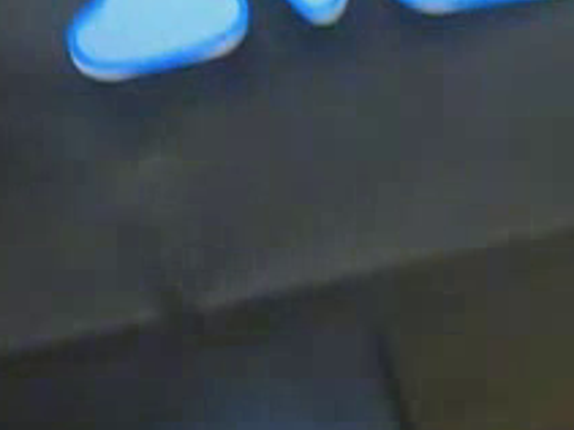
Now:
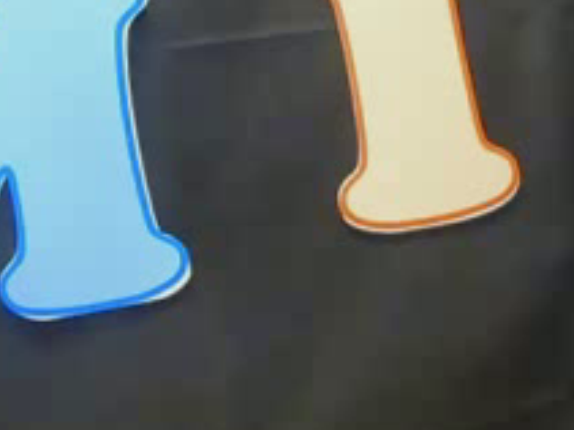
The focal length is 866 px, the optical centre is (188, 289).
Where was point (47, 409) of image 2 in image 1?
[437, 125]
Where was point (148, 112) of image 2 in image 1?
out of view
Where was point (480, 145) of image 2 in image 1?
out of view
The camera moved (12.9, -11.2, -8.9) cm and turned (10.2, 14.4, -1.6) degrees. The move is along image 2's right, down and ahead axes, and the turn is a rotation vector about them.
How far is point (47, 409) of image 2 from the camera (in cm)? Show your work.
Match in image 1: (437, 125)
Lens distortion: too large to triangulate
Depth ≈ 59.2 cm
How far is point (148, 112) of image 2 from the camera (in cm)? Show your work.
Match in image 1: out of view, so can't triangulate
Depth ≈ 58.5 cm
